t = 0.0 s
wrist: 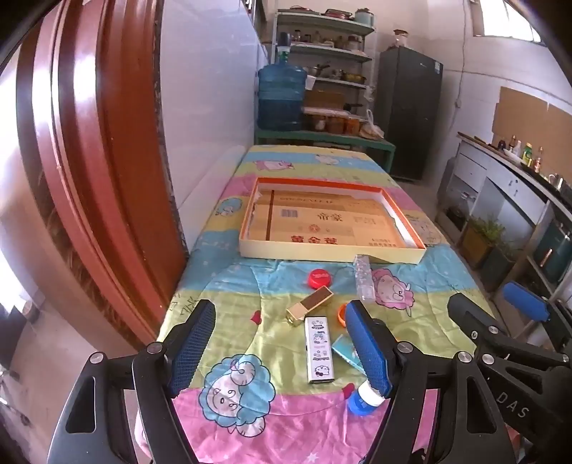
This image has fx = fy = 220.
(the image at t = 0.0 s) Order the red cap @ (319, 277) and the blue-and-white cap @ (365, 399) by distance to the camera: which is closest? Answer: the blue-and-white cap
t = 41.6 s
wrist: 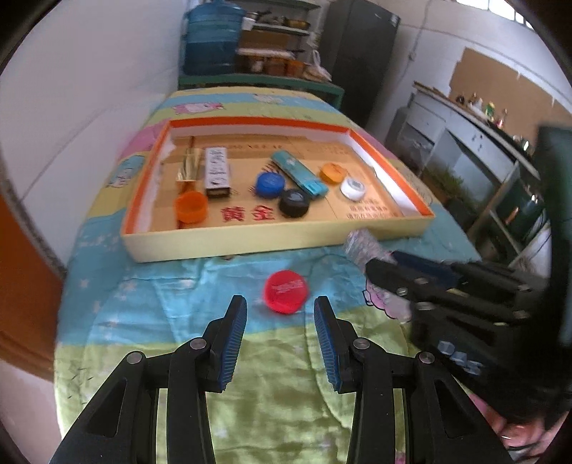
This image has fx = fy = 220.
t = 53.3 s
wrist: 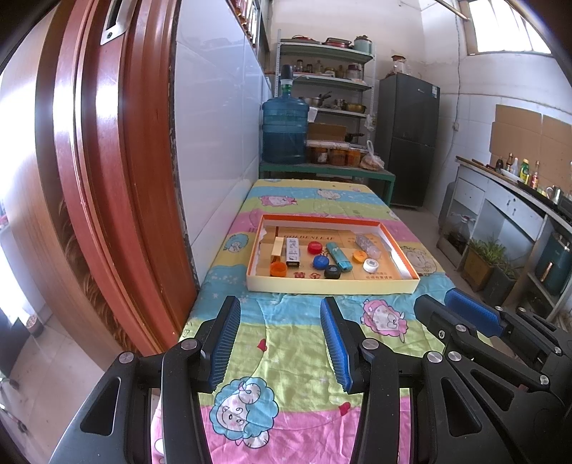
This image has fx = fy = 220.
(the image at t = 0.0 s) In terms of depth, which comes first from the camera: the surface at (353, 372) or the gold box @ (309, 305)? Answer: the surface at (353, 372)
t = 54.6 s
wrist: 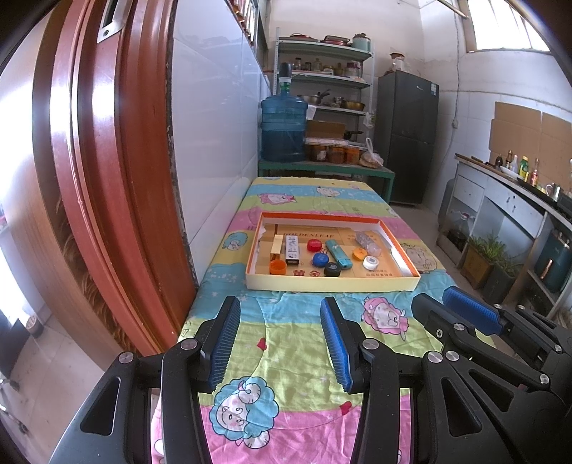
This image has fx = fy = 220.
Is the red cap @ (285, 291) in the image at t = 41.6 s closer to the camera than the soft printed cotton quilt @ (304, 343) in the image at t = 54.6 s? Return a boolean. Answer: true
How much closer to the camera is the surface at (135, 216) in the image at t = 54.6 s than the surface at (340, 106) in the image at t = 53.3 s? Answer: 173.6 centimetres
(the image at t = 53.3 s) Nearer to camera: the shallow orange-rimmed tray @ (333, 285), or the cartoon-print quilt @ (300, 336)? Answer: the cartoon-print quilt
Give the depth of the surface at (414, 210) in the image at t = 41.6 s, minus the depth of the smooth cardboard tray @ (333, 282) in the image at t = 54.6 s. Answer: -9.8 centimetres
